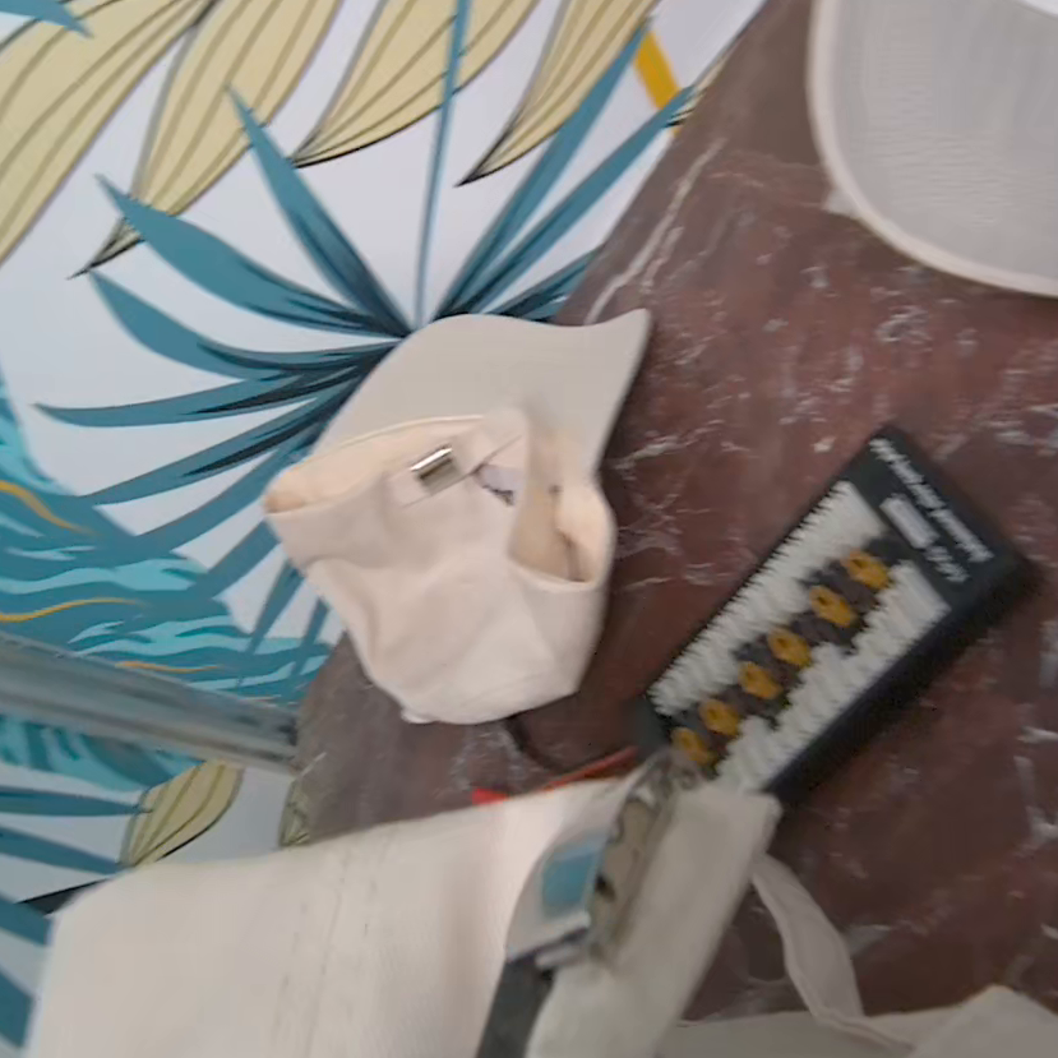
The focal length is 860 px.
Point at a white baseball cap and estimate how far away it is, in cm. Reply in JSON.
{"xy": [440, 520], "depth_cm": 45.3}
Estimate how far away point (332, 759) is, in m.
0.557
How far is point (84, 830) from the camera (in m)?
0.543
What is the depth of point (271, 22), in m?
0.438
